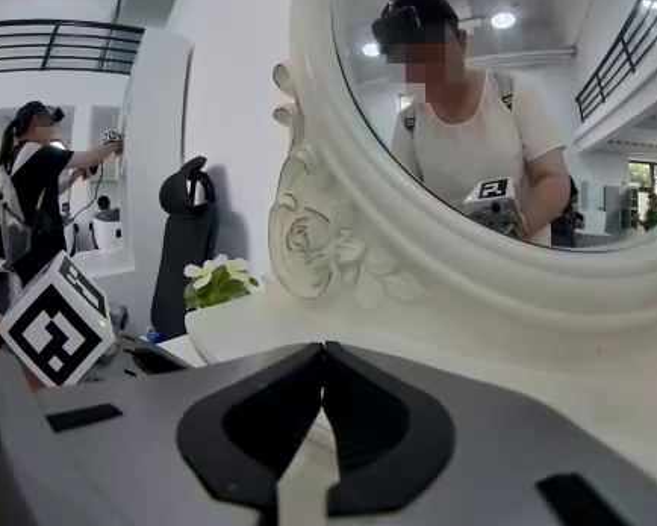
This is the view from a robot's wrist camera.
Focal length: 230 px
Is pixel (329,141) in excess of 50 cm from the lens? No
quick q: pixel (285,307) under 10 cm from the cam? No
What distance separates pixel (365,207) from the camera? Looks like 20.2 cm.
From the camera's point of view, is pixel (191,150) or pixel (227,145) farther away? Probably pixel (191,150).
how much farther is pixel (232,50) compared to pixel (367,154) 32.2 cm farther.
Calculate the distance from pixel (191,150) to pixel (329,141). About 88.8 cm apart.
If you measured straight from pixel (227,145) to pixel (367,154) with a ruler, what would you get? It's about 55.9 cm.
